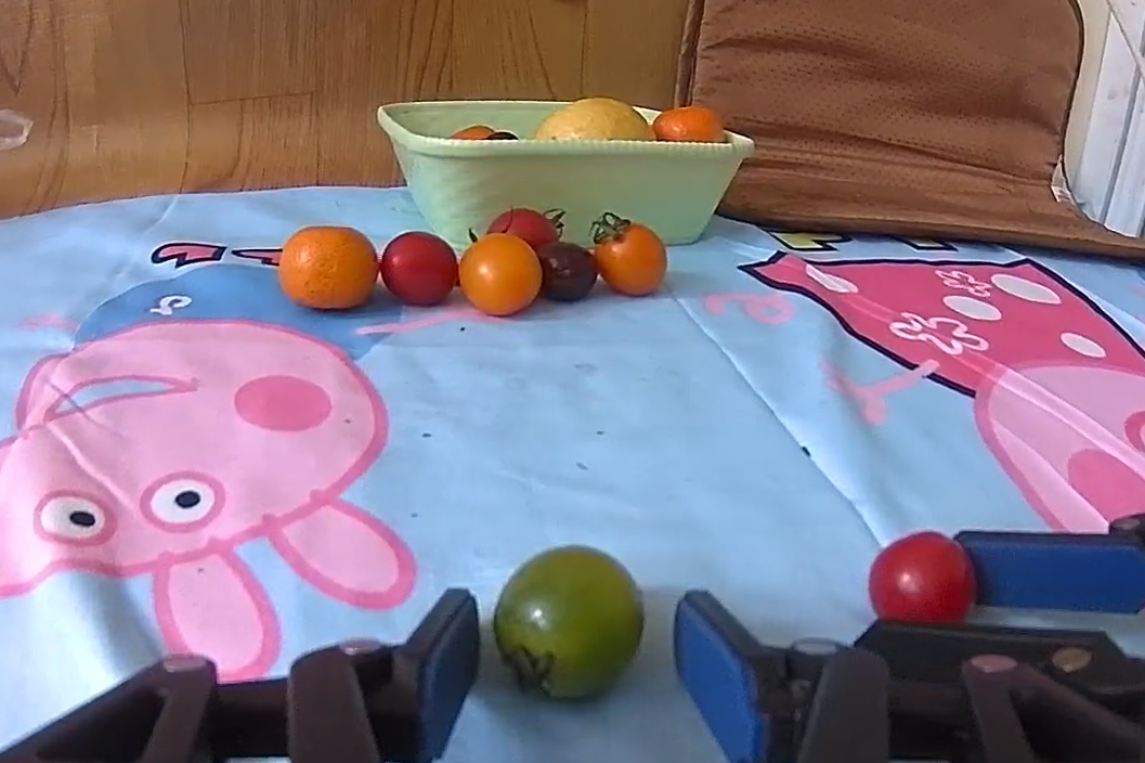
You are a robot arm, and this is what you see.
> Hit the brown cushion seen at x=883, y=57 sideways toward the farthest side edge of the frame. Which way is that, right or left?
left
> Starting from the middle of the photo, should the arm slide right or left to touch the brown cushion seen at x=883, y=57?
right
